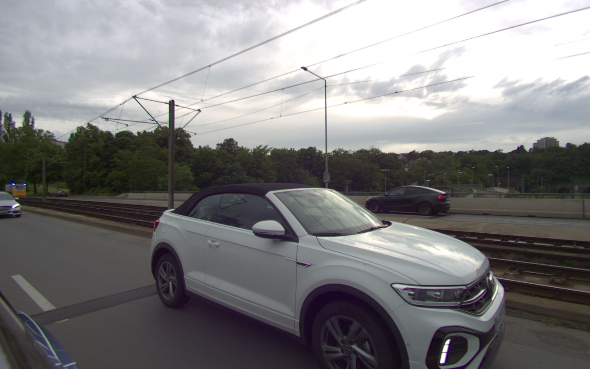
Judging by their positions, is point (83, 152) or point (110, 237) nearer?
point (110, 237)

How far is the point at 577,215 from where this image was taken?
14.9 metres

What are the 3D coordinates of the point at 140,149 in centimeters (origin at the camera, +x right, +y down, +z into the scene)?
(-3490, -768, 6925)

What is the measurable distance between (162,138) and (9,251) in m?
71.8

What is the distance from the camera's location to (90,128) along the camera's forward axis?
2591 inches

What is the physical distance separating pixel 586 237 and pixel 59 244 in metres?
14.7

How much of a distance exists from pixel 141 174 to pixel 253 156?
72.7ft

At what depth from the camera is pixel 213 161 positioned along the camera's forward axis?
6009cm

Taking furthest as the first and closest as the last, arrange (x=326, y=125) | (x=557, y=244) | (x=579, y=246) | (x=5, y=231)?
(x=326, y=125) > (x=5, y=231) > (x=557, y=244) > (x=579, y=246)

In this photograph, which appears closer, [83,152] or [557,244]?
[557,244]

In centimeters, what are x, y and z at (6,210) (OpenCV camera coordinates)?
(-1652, 147, 1752)

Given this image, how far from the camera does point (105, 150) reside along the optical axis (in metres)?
66.7

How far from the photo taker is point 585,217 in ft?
48.3

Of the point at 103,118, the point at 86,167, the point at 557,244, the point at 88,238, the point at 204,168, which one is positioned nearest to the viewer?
the point at 557,244

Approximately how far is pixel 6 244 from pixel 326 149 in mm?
21629

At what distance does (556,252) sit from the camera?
623cm

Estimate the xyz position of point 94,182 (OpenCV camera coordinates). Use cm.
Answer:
(-4186, -34, 6391)

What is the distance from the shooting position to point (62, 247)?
26.4 feet

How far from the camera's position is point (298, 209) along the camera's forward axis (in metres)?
4.43

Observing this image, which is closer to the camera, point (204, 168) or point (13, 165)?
point (204, 168)

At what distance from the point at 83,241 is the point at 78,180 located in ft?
227

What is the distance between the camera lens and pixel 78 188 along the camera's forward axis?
2549 inches

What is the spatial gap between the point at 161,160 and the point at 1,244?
59169 millimetres
